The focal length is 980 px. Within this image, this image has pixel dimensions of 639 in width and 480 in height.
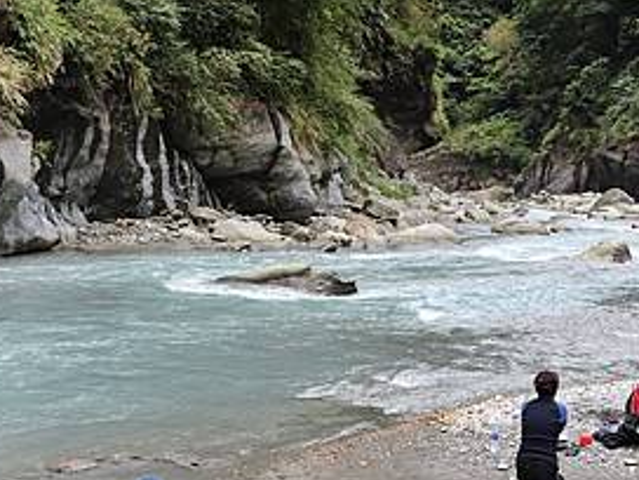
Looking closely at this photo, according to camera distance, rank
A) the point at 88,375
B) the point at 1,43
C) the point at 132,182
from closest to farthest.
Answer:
1. the point at 88,375
2. the point at 1,43
3. the point at 132,182

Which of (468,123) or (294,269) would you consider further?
(468,123)

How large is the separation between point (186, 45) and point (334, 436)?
15.3 metres

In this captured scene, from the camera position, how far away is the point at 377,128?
3127 centimetres

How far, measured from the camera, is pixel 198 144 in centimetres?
2266

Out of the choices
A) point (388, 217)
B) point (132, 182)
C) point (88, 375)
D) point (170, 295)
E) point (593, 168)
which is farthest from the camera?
point (593, 168)

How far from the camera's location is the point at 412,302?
14.4 m

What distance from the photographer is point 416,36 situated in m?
42.2

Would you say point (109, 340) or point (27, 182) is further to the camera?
point (27, 182)

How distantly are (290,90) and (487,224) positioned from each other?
886 cm

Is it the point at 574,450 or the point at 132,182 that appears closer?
the point at 574,450

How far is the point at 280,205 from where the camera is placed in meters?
24.0

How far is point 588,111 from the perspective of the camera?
48.9 meters

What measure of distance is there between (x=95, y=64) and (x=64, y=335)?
8.99m

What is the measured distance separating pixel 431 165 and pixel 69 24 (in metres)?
35.7

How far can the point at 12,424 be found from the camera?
25.8 ft

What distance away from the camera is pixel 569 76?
51.3 meters

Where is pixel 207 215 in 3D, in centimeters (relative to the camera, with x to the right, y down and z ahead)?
(-251, -56, 2191)

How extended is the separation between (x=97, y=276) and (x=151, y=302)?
2382 millimetres

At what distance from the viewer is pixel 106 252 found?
1847 centimetres

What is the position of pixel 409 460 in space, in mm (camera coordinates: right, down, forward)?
(659, 1606, 7288)

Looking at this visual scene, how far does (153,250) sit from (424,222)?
10757 mm

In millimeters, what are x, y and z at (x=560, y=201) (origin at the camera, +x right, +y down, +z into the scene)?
(10381, -1698, 42482)
